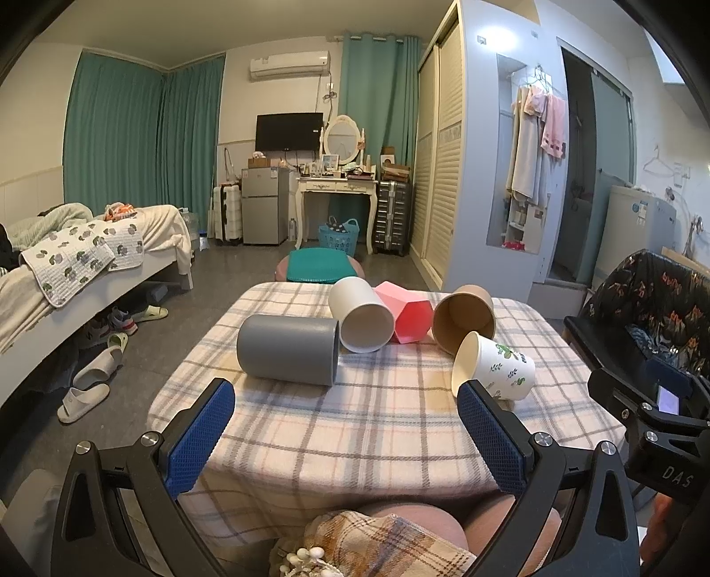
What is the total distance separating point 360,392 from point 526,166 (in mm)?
1475

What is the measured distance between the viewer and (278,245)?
271.7 cm

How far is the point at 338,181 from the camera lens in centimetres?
232.3

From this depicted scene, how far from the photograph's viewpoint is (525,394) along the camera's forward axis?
0.234m

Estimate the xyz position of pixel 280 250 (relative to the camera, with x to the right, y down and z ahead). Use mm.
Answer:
(-624, -513, 2565)

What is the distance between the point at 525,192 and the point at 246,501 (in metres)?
1.594

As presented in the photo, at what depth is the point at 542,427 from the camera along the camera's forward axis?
0.705ft

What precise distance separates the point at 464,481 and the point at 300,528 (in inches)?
6.41

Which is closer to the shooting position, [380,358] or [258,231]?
[380,358]

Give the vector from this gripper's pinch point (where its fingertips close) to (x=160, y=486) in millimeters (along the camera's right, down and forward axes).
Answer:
(-45, 10, -86)

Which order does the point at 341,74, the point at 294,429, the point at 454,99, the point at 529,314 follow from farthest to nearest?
the point at 341,74 > the point at 454,99 > the point at 529,314 > the point at 294,429

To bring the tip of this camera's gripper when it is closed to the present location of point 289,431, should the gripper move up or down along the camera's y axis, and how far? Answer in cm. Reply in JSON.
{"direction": "down", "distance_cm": 8.1}

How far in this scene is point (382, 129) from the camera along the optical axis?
2.377 m

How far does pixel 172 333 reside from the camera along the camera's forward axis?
1.190 m

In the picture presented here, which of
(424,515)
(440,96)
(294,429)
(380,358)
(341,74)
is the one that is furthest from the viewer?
(341,74)

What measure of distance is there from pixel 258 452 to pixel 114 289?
1270 millimetres

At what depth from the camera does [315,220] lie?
2.730m

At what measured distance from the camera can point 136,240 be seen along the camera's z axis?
41.05 inches

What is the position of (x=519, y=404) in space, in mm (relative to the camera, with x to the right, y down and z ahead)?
(199, 114, 251)

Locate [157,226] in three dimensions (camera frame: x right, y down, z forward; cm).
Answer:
(-104.6, -43.4, 121.6)

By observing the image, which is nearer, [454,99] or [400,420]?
[400,420]

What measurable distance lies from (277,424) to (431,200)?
2.043m

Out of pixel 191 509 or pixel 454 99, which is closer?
pixel 191 509

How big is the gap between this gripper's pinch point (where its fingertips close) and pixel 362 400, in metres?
0.153

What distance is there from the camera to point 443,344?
351 millimetres

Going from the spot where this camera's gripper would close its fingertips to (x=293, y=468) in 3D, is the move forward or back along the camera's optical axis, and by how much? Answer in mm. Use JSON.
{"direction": "forward", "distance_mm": 60}

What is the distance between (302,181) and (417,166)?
1123 millimetres
